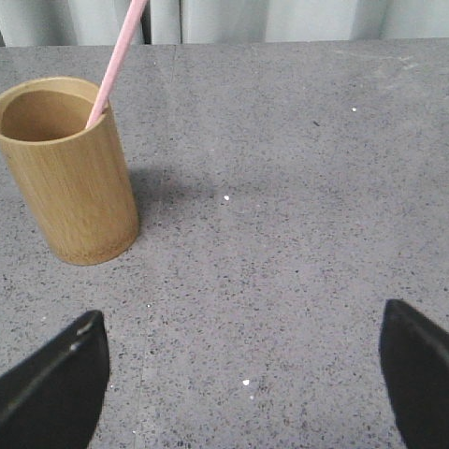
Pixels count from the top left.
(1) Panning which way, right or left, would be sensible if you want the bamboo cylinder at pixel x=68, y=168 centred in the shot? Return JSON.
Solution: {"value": "left"}
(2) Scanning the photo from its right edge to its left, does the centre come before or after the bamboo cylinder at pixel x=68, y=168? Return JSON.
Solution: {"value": "before"}
